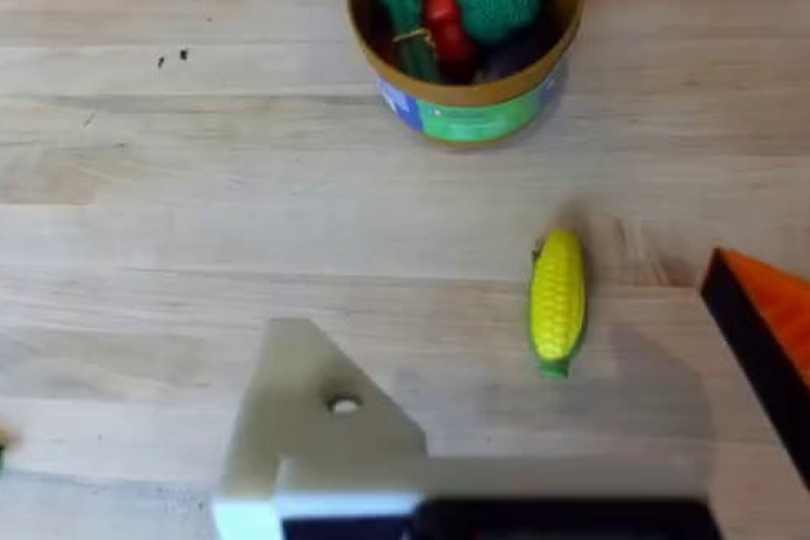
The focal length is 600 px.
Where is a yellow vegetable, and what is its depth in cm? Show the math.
Pixel: (555, 290)
Edges: (557, 231), (557, 376)
Size in pixels = 376 - 231 = 145 px
Actual size ≈ 9.0 cm
Distance from the camera = focal length * actual size / size in pixels = 600 * 9.0 / 145 = 37.2 cm
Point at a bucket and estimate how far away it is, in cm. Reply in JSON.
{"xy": [464, 115], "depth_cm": 35.9}
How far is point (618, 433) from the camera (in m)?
0.362
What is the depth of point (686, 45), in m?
0.434
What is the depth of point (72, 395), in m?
0.405
